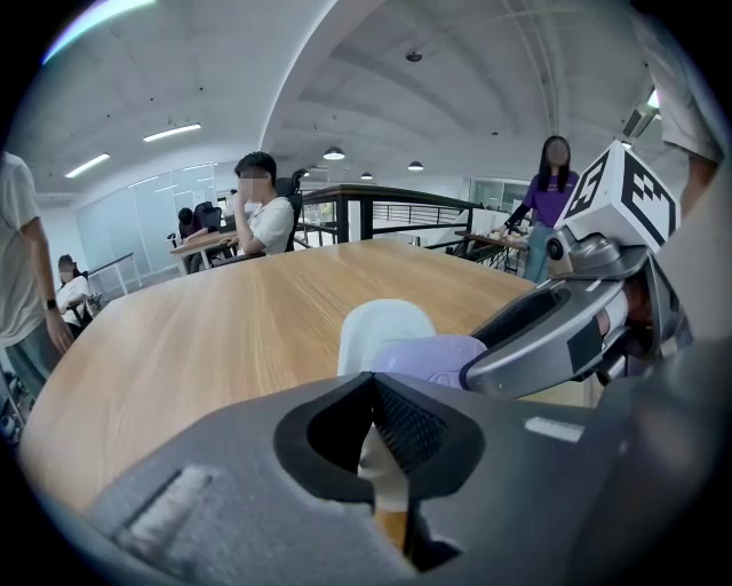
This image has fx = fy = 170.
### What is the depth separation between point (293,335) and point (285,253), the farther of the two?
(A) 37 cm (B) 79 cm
A

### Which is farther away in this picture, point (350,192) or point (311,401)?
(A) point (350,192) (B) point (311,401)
A

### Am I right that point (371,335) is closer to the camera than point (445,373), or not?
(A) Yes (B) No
B

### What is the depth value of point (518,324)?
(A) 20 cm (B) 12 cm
B

